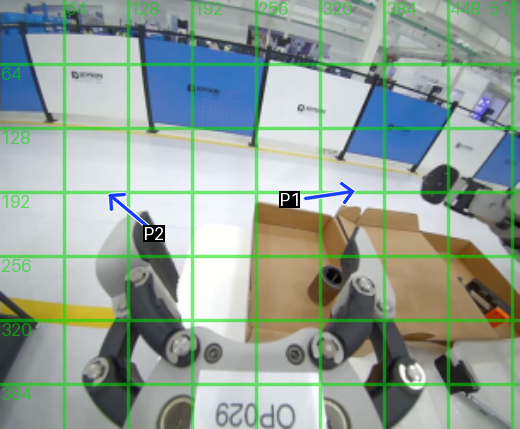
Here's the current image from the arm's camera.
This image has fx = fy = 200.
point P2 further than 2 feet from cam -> yes
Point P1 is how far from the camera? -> about 7.4 feet
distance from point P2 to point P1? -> about 7.9 feet
